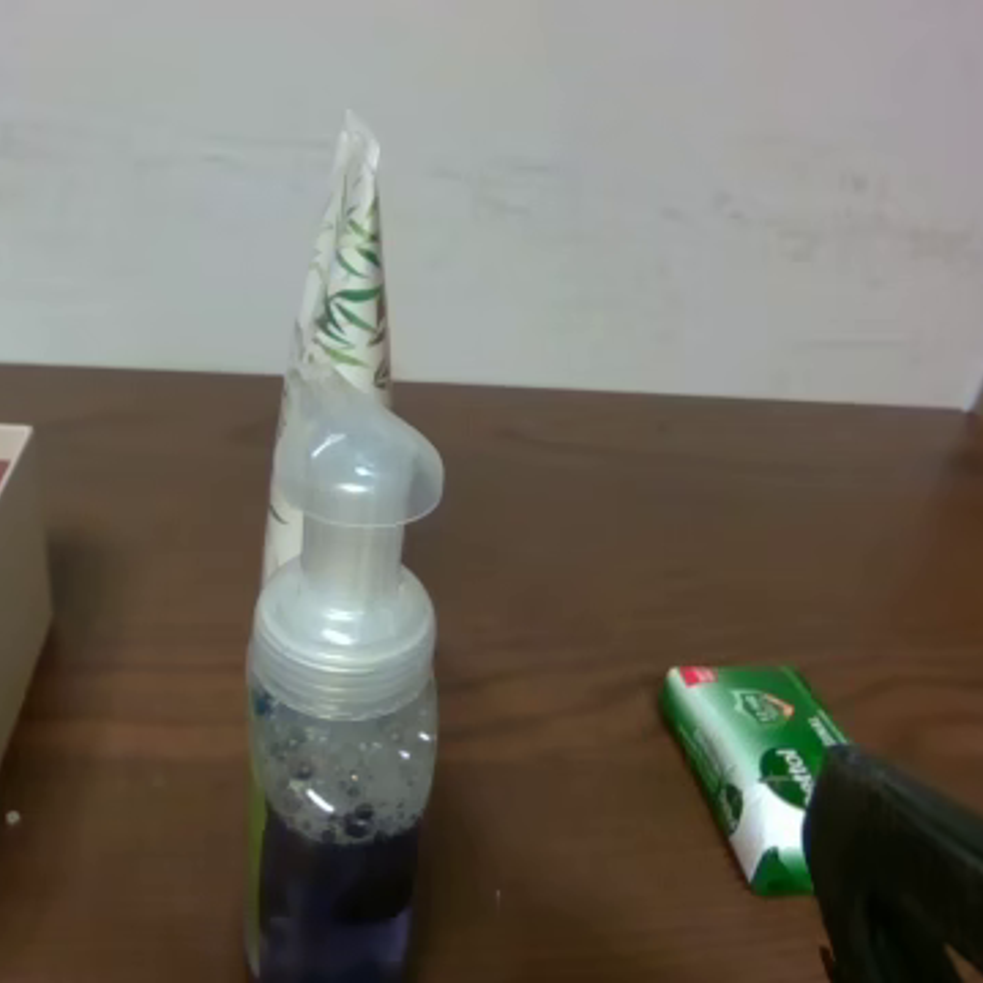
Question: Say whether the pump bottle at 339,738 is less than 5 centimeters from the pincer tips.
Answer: nope

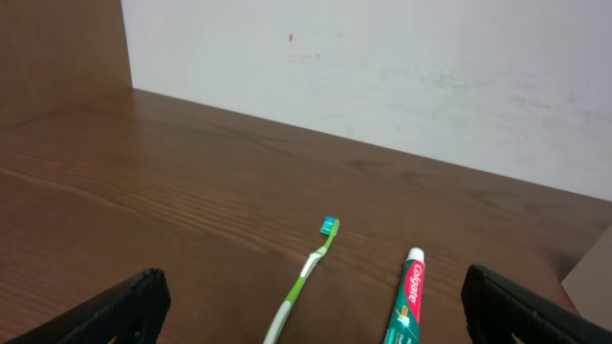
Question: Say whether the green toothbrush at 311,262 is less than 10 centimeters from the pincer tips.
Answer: nope

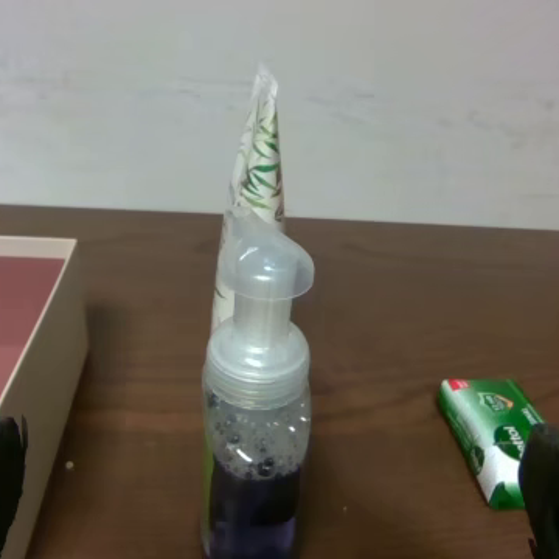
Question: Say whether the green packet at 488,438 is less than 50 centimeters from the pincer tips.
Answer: yep

